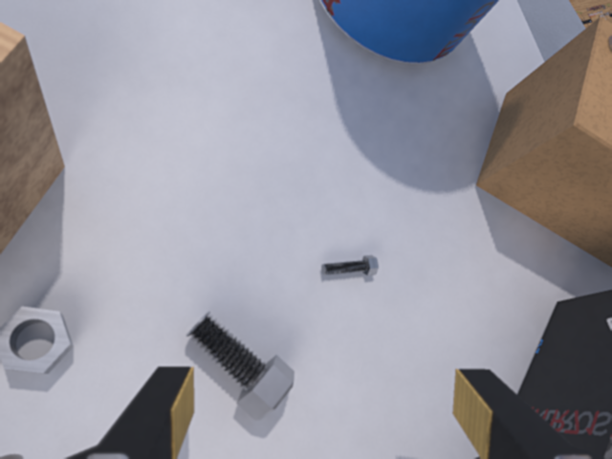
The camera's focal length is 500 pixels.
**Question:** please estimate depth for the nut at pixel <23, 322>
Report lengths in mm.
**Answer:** 134 mm.

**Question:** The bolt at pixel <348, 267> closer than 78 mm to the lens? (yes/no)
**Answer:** No.

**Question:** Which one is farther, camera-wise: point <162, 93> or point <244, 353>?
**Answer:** Point <162, 93>.

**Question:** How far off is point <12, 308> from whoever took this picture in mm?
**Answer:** 140 mm.

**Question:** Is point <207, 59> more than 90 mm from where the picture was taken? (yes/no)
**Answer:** Yes.

